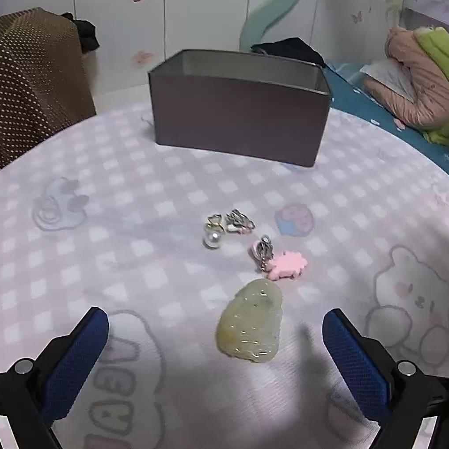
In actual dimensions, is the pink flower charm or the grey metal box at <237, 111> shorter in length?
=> The pink flower charm.
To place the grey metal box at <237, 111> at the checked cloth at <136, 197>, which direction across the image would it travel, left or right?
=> Left.
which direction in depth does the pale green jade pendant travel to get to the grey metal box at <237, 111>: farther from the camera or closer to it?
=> Farther.
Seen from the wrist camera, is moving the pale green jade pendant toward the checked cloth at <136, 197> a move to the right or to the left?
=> Left.
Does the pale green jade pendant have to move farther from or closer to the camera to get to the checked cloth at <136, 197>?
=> Farther.
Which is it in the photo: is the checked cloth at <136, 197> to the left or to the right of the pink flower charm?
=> Left.
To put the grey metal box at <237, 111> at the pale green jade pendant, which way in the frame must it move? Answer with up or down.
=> Down.
